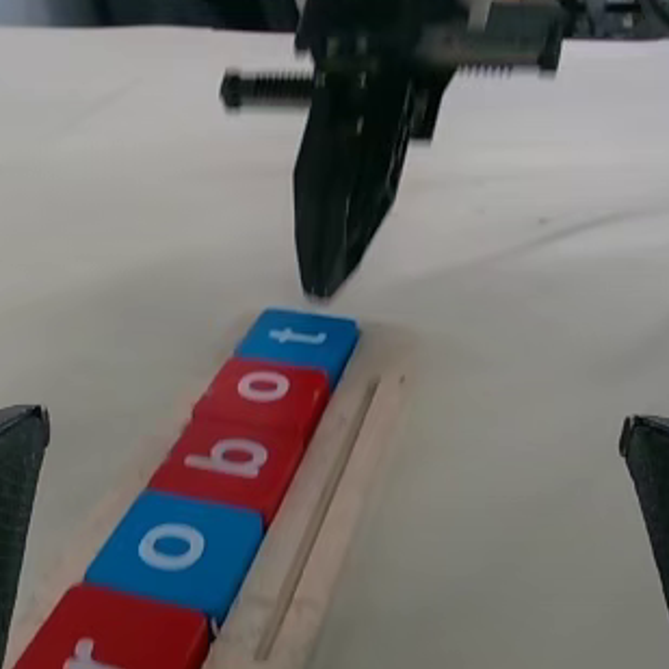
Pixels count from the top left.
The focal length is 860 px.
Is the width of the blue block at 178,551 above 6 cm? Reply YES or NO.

NO

